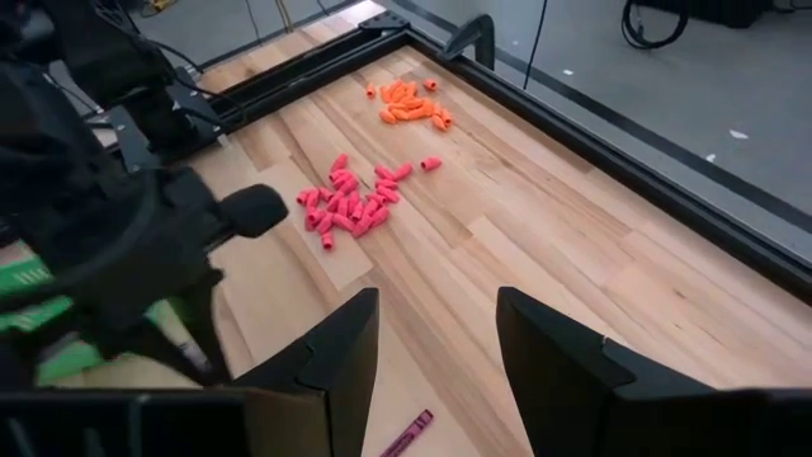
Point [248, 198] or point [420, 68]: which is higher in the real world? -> The one that's higher is point [248, 198].
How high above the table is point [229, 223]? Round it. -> Relative to the table, the height of point [229, 223] is 15 cm.
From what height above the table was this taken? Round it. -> The lens's height over the table is 33 cm.
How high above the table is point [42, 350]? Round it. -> Point [42, 350] is 16 cm above the table.
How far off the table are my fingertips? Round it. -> To bring its tips level with the table, the hand must descend 23 cm.
